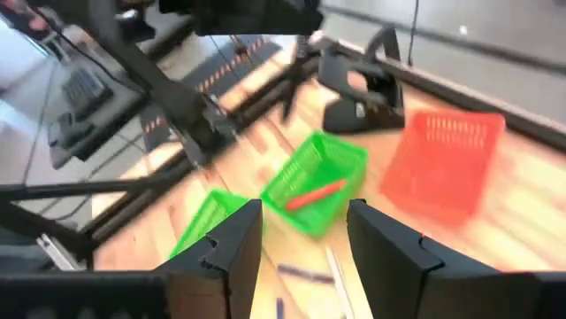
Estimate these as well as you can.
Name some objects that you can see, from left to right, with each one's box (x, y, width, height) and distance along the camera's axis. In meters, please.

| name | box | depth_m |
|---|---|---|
| black keyboard | [63, 68, 50, 53] | 1.051 |
| green plastic basket | [170, 190, 79, 69] | 0.520 |
| green plastic basket | [261, 132, 107, 105] | 0.511 |
| dark purple pen | [278, 264, 56, 20] | 0.404 |
| red marker | [286, 179, 61, 32] | 0.466 |
| white pen | [326, 247, 29, 72] | 0.394 |
| red plastic basket | [380, 113, 125, 110] | 0.419 |

